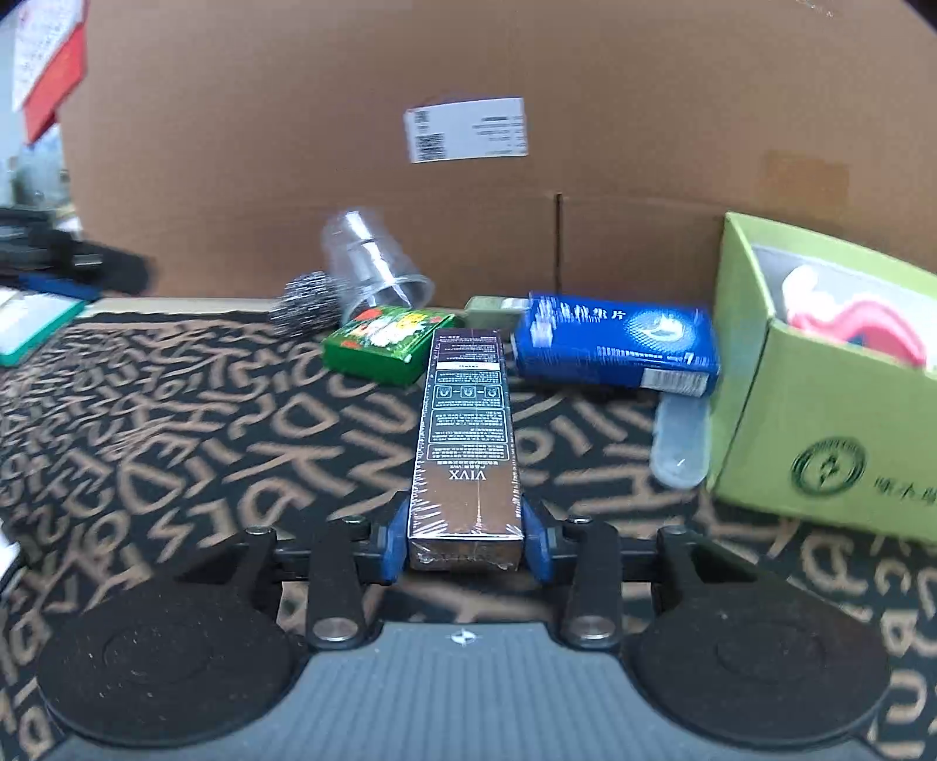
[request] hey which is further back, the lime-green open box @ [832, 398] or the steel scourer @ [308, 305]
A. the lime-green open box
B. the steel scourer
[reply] B.
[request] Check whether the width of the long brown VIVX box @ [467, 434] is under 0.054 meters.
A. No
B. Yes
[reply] B.
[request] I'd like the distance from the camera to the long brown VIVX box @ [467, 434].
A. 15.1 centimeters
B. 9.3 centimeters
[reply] A.
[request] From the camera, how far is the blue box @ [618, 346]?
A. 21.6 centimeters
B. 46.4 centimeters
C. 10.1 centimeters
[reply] A.
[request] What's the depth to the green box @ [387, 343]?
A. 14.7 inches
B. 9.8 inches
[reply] B.
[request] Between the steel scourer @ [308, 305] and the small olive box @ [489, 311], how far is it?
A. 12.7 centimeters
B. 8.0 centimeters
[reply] A.
